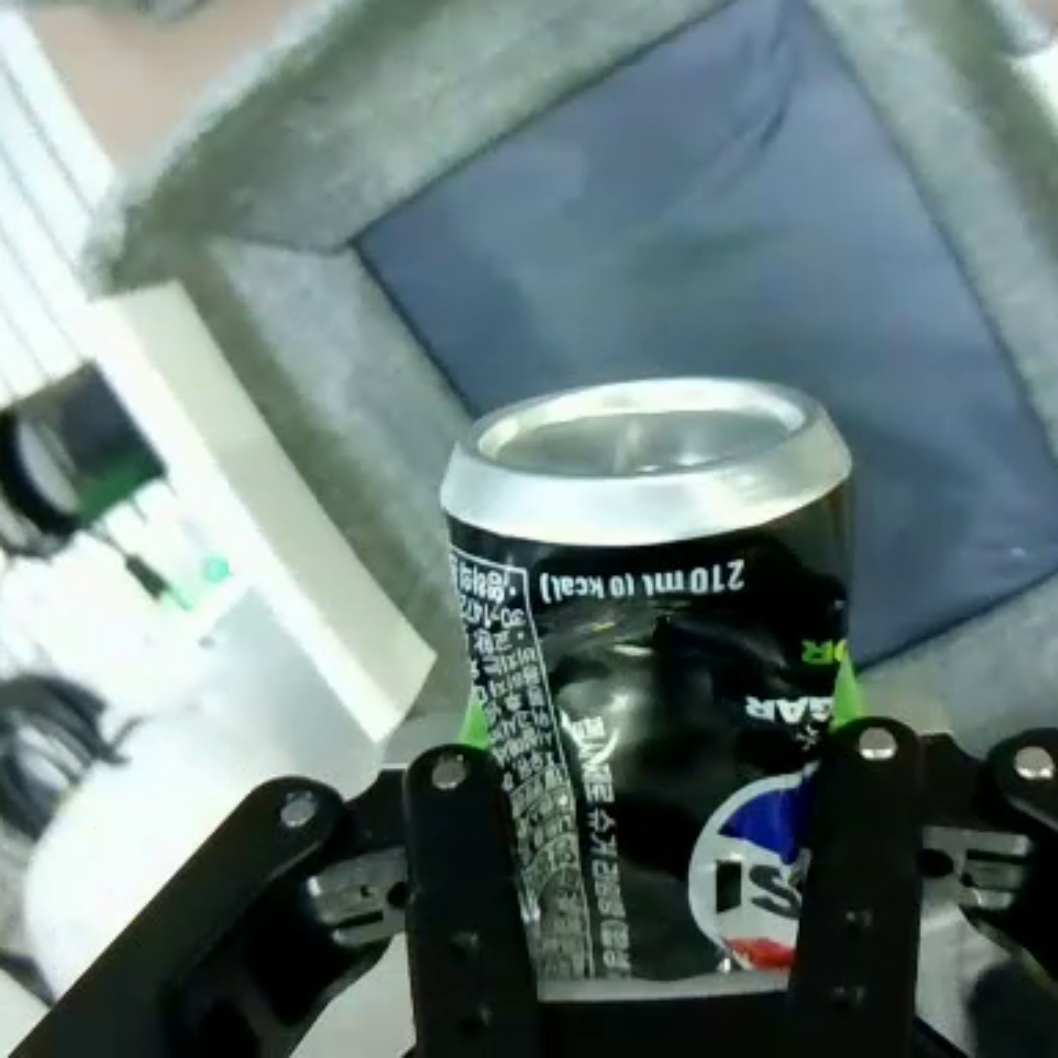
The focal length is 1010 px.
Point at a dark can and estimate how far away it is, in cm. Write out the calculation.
Position in the image: (646, 533)
Opposite edges: (475, 680), (833, 680)
Size in pixels = 833 - 475 = 358 px
Real size: about 4.0 cm
Depth = focal length * real size / size in pixels = 1010 * 4.0 / 358 = 11.3 cm
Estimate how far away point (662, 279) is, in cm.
30.7
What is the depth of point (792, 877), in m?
0.105
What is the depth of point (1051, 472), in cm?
31.0
